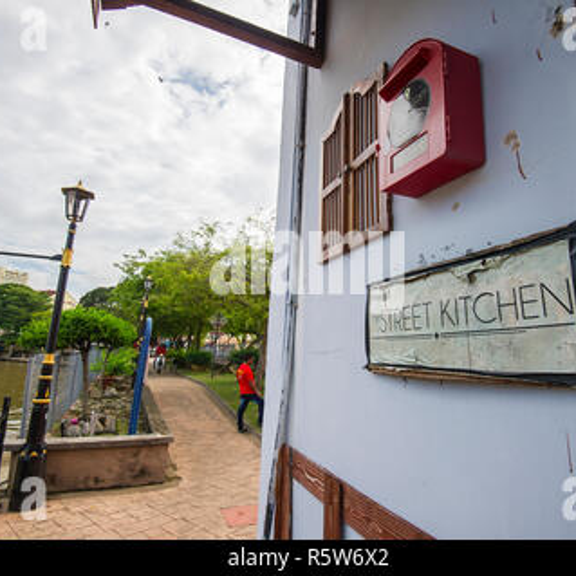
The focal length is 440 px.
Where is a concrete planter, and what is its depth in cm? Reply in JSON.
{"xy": [107, 457], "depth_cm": 430.3}
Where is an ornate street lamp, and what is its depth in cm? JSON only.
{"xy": [46, 378], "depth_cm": 415.7}
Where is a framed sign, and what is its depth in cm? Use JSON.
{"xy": [495, 316], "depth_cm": 132.6}
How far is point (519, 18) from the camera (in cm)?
141.5
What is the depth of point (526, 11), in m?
1.40
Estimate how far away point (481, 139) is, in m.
1.46
